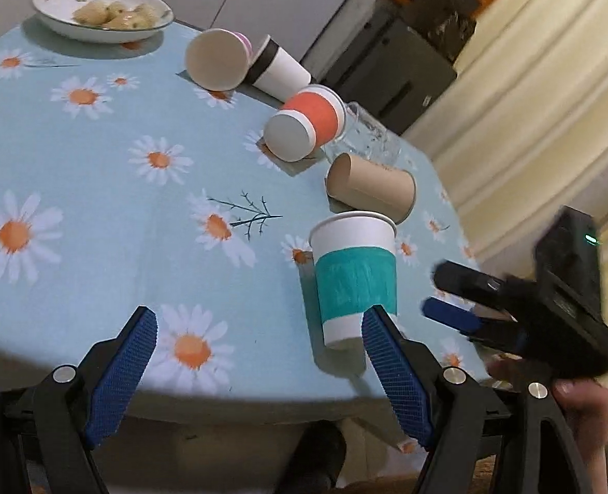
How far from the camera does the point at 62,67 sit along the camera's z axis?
0.212 metres

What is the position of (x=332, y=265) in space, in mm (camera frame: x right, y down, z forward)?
(20, 13, 222)

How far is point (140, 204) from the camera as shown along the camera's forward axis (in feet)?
0.669

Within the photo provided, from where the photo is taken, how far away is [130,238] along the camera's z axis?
18.6cm

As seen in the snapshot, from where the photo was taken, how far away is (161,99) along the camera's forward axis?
273 millimetres

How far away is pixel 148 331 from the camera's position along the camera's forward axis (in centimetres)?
10.0

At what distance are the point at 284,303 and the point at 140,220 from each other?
4.75 inches

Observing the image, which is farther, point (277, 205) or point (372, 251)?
point (277, 205)

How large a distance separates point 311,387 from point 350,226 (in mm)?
116

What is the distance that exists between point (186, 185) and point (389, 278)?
0.557ft

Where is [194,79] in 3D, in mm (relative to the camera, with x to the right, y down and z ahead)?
(-122, -194, 318)

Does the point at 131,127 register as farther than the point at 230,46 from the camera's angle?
No

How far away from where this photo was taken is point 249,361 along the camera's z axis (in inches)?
7.70

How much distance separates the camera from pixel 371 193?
1.079ft

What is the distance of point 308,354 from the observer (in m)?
0.226

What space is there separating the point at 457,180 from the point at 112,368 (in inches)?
49.50

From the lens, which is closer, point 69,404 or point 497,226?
point 69,404

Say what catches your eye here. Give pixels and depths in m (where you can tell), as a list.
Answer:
- clear glass [369,135]
- teal band [356,283]
- table [63,172]: 0.175 m
- black-banded cup [278,68]: 0.354 m
- pink-banded cup [219,58]: 0.302 m
- tan cup [372,187]: 0.326 m
